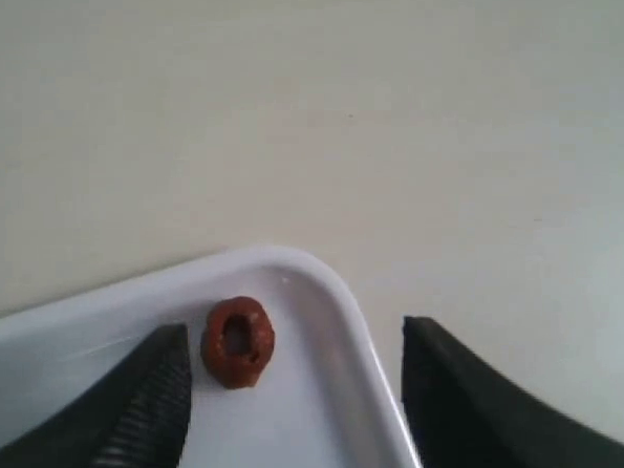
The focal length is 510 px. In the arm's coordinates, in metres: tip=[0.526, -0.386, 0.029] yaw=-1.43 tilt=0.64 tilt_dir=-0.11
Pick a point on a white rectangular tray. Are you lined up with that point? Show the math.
White rectangular tray: at (319, 428)
Going straight down, the gripper lands at: (271, 358)
Offset right in the picture ≈ 0.017 m
Offset up in the picture ≈ -0.021 m
Picture right, in the arm's axes = (cos(yaw), sin(yaw)) = (cos(-1.43), sin(-1.43)) = (0.140, -0.990)
Picture up, in the arm's axes = (-sin(yaw), cos(yaw)) = (0.990, 0.140)
Move = offset right * picture right + offset up * picture up = 0.017 * (0.140, -0.990) + (-0.021) * (0.990, 0.140) = (-0.018, -0.020) m
Goal = tip + move = (0.526, -0.386) + (-0.018, -0.020) = (0.508, -0.406) m
Distance to move = sqrt((-0.018)^2 + (-0.020)^2) = 0.027 m
Lined up (within 0.02 m)? 0.027 >= 0.02, so no
